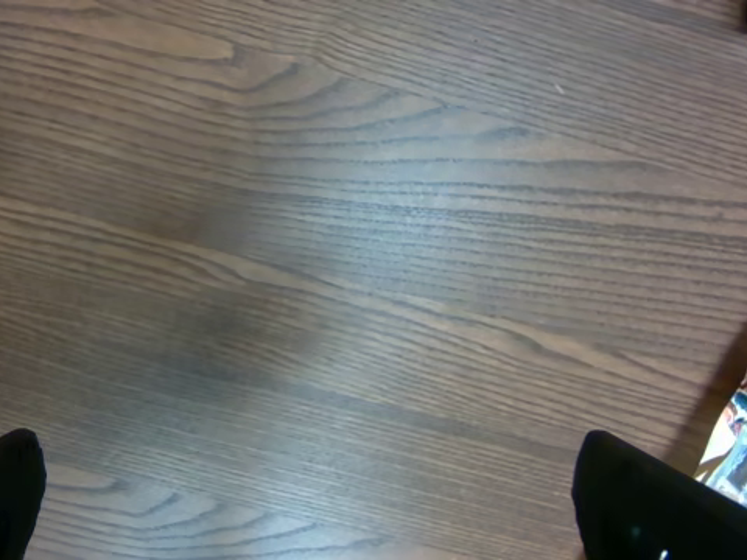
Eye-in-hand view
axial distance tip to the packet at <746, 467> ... 18.2 cm.
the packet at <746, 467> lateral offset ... Right by 30.5 cm.
